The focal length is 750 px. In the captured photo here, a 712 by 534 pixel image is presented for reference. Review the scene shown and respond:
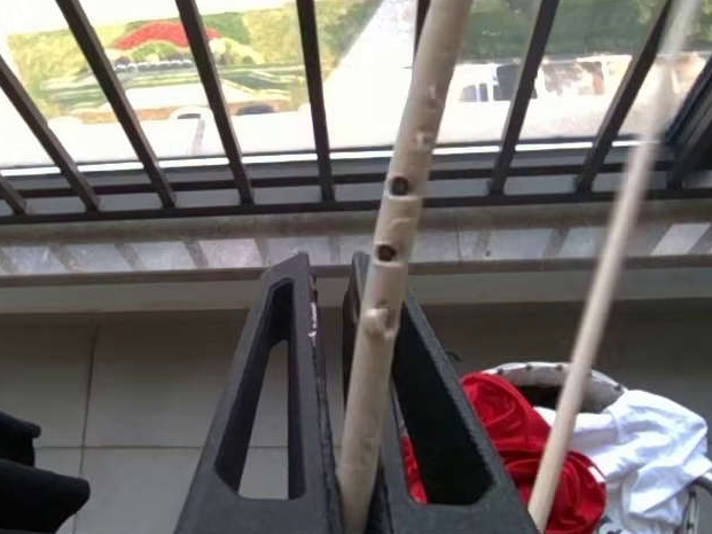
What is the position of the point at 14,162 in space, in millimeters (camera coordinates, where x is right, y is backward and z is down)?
(-545, -1154, -169)

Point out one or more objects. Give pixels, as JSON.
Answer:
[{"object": "hanger", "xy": [398, 209]}]

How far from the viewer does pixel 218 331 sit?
1.432 m

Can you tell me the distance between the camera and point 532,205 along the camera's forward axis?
1.220 m

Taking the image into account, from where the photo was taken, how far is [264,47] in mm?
919

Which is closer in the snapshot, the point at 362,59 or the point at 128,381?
the point at 362,59

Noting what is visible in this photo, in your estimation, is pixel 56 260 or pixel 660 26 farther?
pixel 56 260

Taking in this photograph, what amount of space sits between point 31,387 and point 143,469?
0.925ft

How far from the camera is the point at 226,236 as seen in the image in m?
1.223

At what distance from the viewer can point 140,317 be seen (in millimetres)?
1418

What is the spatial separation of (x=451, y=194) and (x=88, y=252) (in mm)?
591

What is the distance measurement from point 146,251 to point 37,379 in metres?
0.415

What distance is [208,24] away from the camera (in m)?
0.870

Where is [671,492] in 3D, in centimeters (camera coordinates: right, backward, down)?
(38.5, -97.5, 28.0)

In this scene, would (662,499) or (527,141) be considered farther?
(527,141)

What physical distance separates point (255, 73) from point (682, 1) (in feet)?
1.568

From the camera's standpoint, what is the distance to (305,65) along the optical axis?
35.88 inches

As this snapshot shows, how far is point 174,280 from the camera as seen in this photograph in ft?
3.995
